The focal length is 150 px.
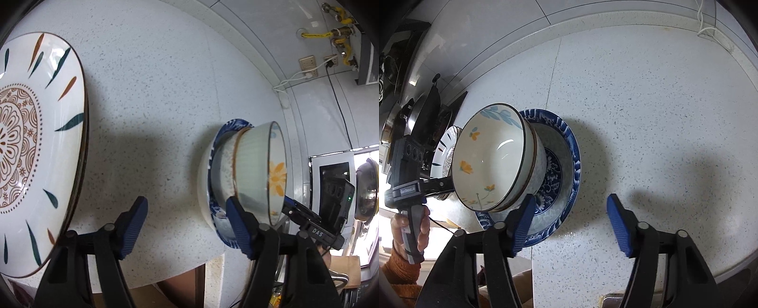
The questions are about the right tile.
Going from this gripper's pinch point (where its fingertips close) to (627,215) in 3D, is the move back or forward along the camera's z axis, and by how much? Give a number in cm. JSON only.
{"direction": "back", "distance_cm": 4.2}

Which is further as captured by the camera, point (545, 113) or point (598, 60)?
point (598, 60)

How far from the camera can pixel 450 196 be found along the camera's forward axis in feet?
0.894

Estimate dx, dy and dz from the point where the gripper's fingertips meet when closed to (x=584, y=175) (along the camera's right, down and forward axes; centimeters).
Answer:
(1.8, -1.5, 4.5)

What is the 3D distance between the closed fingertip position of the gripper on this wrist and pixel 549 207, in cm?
3.9

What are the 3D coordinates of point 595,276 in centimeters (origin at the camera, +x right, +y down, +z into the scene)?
(3.2, 14.1, 12.8)

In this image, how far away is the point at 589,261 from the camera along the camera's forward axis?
0.138m

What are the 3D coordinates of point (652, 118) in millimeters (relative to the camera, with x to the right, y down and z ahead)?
(112, -53, 164)

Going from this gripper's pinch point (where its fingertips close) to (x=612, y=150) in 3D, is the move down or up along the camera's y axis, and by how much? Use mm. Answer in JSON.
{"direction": "up", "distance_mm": 46}

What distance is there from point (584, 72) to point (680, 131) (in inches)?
7.53

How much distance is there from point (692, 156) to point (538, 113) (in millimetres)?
196

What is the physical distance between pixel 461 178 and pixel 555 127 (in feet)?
0.409

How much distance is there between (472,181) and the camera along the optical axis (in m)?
0.143

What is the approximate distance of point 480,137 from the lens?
15.8 centimetres

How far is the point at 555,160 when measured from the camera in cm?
17.0

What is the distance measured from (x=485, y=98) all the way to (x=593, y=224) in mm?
431

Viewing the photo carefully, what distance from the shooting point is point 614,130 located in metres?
0.179

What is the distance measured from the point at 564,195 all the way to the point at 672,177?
0.414 ft

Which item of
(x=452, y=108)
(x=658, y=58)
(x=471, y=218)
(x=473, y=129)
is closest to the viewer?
(x=473, y=129)

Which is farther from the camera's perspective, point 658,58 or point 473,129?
point 658,58

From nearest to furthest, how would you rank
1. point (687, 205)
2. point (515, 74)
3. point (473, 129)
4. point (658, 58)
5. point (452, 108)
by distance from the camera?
1. point (687, 205)
2. point (473, 129)
3. point (658, 58)
4. point (515, 74)
5. point (452, 108)

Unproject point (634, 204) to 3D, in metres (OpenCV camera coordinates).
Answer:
(0.073, 0.052, 0.143)

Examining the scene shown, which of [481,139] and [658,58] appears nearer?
[481,139]

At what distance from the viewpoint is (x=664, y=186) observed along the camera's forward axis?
0.446 feet

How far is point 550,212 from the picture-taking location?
0.153 metres

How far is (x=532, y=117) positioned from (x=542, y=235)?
13.2 cm

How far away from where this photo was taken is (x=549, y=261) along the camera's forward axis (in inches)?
6.02
